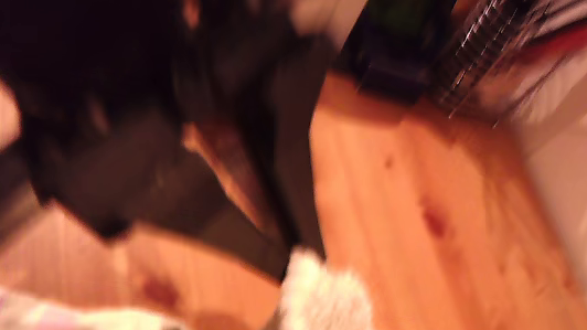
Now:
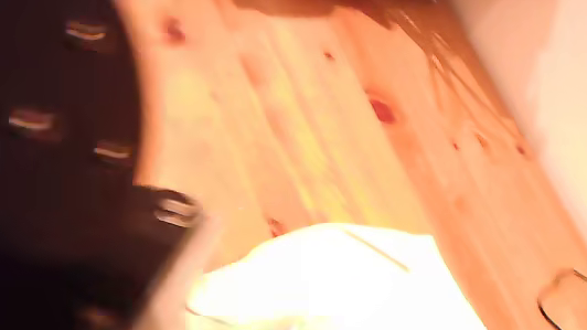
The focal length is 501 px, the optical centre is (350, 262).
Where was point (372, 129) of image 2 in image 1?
[421, 241]
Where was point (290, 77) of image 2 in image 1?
[349, 179]
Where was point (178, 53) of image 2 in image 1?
hidden
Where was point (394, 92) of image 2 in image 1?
[447, 207]
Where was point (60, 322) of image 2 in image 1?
moved
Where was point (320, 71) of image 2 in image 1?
[378, 177]
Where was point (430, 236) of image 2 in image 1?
out of view
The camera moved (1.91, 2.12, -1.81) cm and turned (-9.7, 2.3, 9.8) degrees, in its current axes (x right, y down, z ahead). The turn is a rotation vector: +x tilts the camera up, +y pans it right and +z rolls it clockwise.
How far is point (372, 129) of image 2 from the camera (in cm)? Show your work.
Match in image 1: (421, 241)
Lens distortion: small
Corrected for the turn = (421, 241) rotated by (9.7, -2.3, -9.8) degrees = (390, 145)
Parallax in x = 390 - 372 = 18 px
Pixels from centre = 390 - 350 = 40 px
Depth = (focal length · move right - pixels from centre · move ahead) / parallax = (501 · 1.91 - 40 · (-1.81)) / 18 = (956.91 - (-72.4)) / 18 = 1029.31 / 18 = 57.2 cm
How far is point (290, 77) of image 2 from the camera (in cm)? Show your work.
Match in image 1: (349, 179)
Lens distortion: small
Corrected for the turn = (349, 179) rotated by (9.7, -2.3, -9.8) degrees = (306, 92)
Parallax in x = 306 - 290 = 16 px
Pixels from centre = 306 - 350 = -44 px
Depth = (focal length · move right - pixels from centre · move ahead) / parallax = (501 · 1.91 - (-44) · (-1.81)) / 16 = (956.91 - 79.64) / 16 = 877.27 / 16 = 54.8 cm
